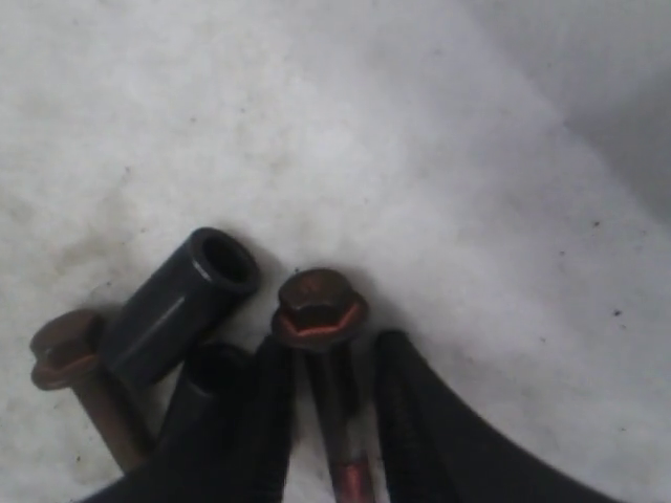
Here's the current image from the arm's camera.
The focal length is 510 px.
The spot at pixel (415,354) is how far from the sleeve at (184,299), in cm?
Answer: 4.7cm
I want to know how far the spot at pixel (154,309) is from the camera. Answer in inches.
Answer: 4.1in
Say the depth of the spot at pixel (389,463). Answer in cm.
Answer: 10.4cm
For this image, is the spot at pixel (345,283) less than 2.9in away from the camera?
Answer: no
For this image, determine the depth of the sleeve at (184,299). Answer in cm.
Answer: 10.1cm
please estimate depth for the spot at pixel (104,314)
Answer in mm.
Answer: 122mm
